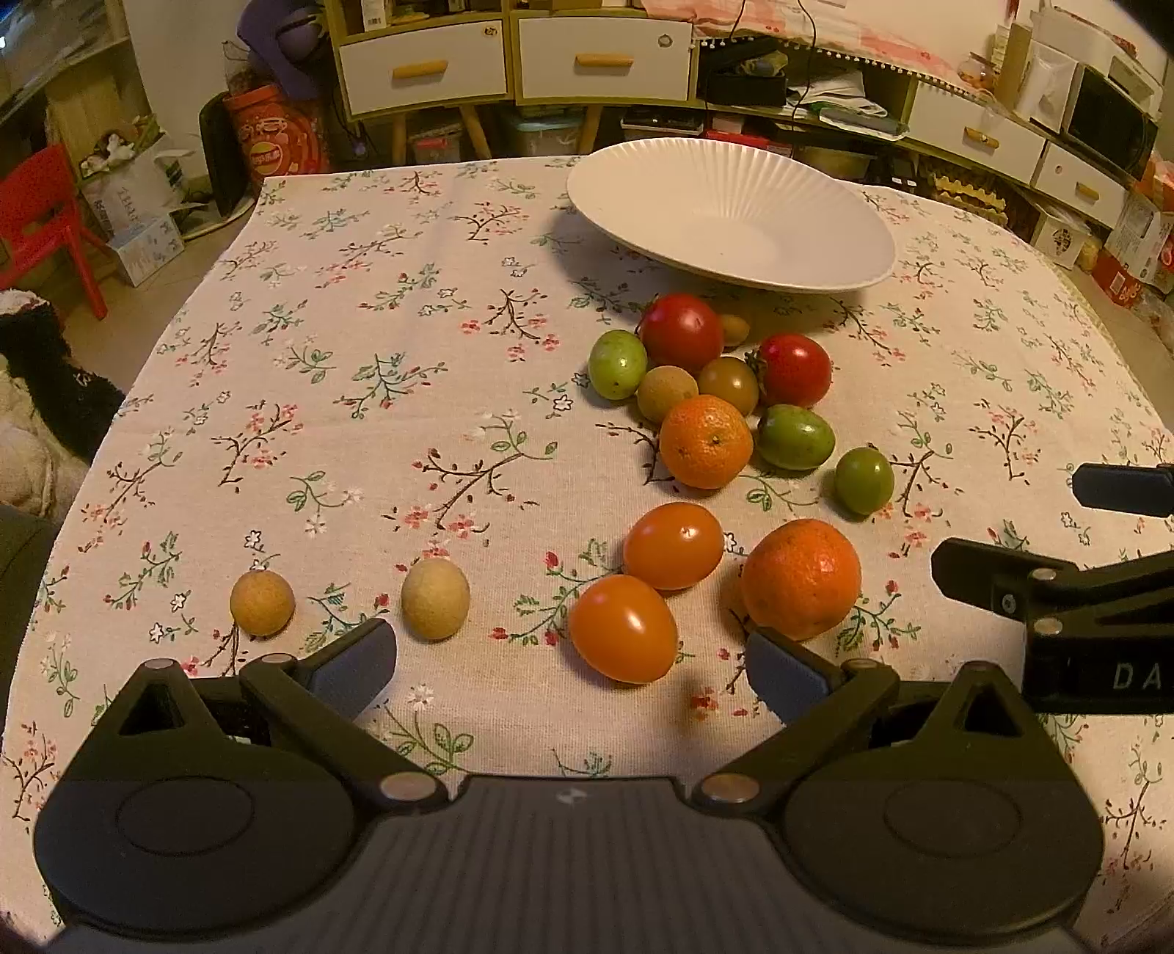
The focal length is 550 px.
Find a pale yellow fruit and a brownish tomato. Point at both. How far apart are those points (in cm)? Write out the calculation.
Pale yellow fruit: at (434, 597), depth: about 17.6 cm
Brownish tomato: at (621, 624), depth: about 16.4 cm
Offset across the image: about 6.1 cm
Depth offset = 17.6 - 16.4 = 1.2 cm
Total distance = sqrt(offset across the image^2 + depth offset^2) = sqrt(6.1^2 + 1.2^2) = 6.2 cm
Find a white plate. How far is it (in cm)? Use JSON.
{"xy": [706, 207], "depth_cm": 33.4}
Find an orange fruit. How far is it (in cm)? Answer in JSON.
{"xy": [800, 577], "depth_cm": 16.1}
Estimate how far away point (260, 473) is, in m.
0.227
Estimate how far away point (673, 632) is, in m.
0.169
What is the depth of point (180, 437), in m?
0.241
